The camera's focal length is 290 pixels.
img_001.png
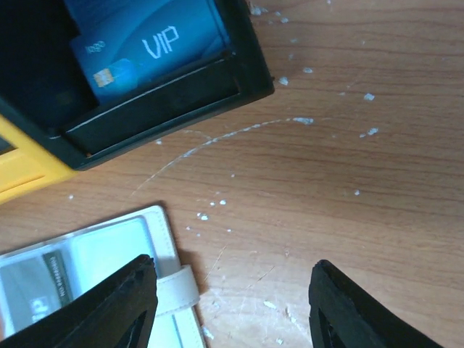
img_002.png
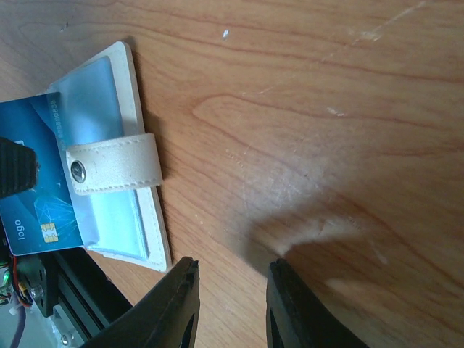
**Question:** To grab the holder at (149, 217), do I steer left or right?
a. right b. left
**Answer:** b

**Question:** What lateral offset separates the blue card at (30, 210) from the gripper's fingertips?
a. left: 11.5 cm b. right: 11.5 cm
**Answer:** a

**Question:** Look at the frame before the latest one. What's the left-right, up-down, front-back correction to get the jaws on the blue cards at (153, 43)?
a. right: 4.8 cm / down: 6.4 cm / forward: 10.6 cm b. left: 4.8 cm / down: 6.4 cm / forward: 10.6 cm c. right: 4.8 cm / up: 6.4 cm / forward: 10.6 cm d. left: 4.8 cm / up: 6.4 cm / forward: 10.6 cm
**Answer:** d

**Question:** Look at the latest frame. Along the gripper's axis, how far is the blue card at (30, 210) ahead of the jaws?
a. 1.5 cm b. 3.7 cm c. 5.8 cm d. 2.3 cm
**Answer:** c

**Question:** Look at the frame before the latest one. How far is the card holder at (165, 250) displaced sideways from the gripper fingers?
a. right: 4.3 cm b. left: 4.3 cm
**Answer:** b

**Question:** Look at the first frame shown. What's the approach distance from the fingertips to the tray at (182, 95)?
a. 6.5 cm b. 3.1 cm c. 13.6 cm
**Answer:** a

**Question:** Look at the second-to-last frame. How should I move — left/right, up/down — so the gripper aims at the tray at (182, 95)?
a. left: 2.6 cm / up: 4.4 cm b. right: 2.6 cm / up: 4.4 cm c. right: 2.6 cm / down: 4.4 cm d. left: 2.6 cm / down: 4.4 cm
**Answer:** a

